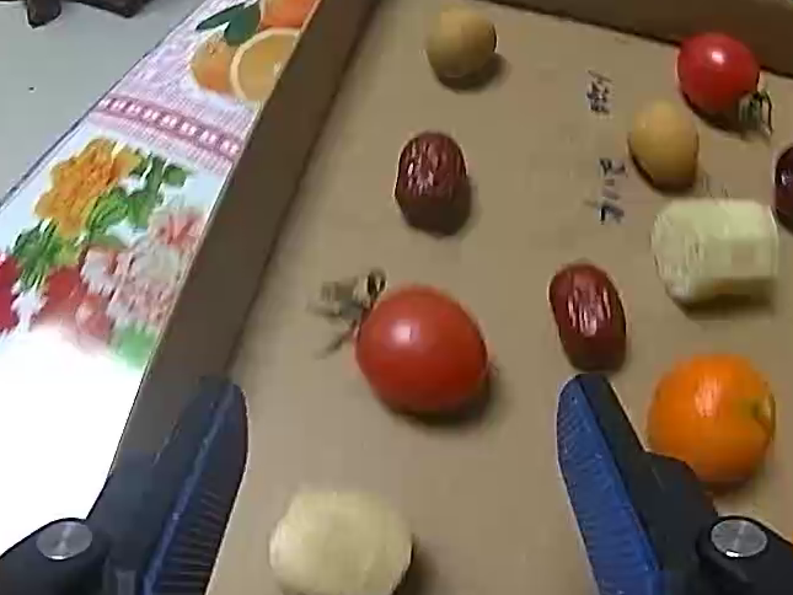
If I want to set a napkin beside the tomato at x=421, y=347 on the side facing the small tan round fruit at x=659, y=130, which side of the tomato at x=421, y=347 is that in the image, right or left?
right
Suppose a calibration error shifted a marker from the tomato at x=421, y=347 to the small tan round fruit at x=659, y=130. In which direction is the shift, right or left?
right
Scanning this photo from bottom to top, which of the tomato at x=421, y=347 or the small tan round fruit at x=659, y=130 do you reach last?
the small tan round fruit
